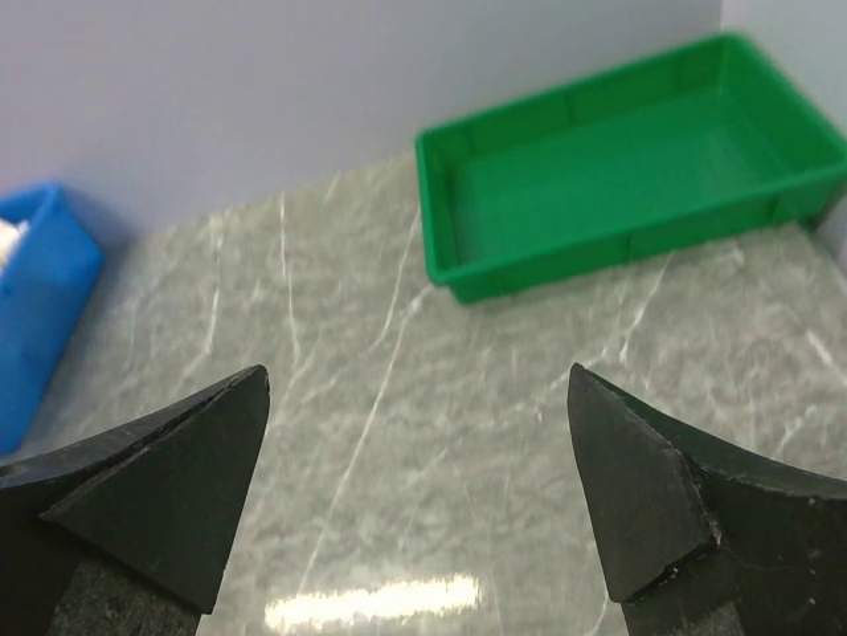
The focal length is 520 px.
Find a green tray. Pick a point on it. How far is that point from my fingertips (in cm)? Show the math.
Where the fingertips would meet: pixel (415, 380), depth ≈ 14.9 cm
Green tray: pixel (686, 146), depth ≈ 56.1 cm
Ahead = object depth − fingertip depth = 56.1 − 14.9 = 41.2 cm
Right of the fingertips ≈ 27.9 cm
Down from the fingertips ≈ -20.3 cm
Straight-line distance = √(ahead² + right² + down²) = √(41.2² + 27.9² + (-20.3)²) = 53.7 cm
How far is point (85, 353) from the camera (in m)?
0.690
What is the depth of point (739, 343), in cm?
42.1
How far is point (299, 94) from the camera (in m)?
0.649
